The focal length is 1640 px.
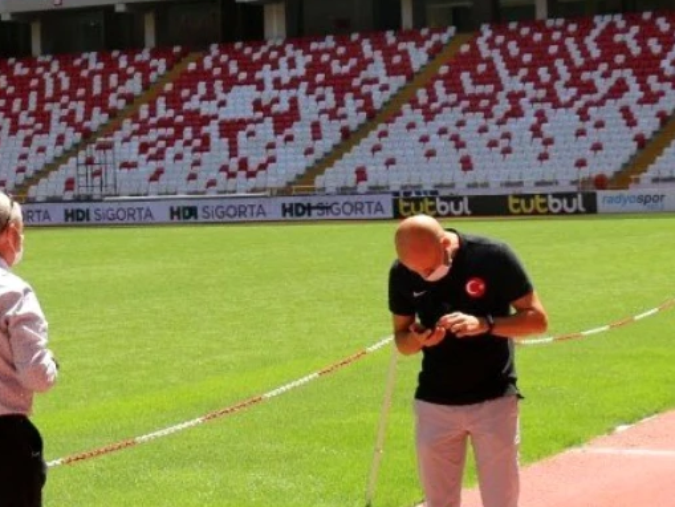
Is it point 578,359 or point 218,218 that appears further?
point 218,218

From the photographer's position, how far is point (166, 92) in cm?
6380

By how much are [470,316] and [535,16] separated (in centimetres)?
5603

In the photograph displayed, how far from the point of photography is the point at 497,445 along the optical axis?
737cm

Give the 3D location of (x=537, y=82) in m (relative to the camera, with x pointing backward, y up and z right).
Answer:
(-56.63, 5.89, 6.91)

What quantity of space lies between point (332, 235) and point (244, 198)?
37.2 feet

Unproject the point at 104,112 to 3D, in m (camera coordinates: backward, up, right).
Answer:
(-63.93, 5.51, -9.11)

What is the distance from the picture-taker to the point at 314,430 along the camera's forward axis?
13.2m

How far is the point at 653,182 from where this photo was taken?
4988 cm

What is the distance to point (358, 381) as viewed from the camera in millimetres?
16153

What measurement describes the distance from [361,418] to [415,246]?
22.9 ft

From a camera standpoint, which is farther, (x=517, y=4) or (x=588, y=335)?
(x=517, y=4)

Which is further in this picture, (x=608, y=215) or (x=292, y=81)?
(x=292, y=81)

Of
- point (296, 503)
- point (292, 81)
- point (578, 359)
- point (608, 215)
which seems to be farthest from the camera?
point (292, 81)

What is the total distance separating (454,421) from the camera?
7.39m

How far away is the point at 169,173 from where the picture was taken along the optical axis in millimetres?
58460

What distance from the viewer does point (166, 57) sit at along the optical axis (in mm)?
66687

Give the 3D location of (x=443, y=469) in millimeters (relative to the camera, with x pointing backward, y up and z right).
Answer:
(-7452, -972, 479)

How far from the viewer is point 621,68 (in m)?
55.9

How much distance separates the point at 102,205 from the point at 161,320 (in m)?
34.2

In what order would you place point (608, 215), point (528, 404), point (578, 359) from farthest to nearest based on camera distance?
point (608, 215)
point (578, 359)
point (528, 404)

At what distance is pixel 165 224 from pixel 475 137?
10.7 meters

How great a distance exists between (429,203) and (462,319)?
144ft
